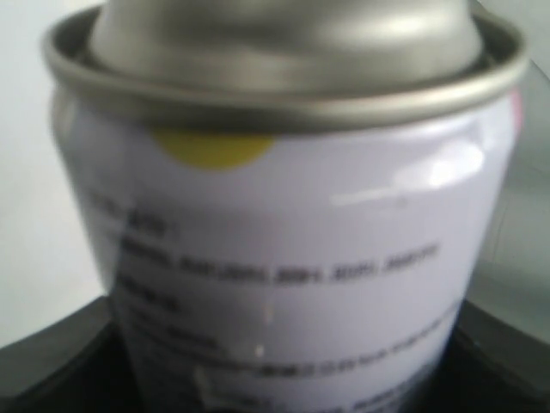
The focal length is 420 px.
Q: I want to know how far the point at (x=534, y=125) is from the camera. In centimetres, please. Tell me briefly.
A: From the lens, the point at (x=534, y=125) is about 63.9 cm away.
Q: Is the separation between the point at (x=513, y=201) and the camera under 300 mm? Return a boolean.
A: False
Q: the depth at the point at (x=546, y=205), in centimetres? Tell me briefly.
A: Relative to the camera, the point at (x=546, y=205) sits at a depth of 69.1 cm.
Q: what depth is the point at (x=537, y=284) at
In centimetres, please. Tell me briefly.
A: The estimated depth of the point at (x=537, y=284) from the camera is 76.6 cm.
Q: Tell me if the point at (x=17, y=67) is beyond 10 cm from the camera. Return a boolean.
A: True
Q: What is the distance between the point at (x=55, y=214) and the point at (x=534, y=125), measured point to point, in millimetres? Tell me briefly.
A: The straight-line distance between the point at (x=55, y=214) and the point at (x=534, y=125) is 663 mm.
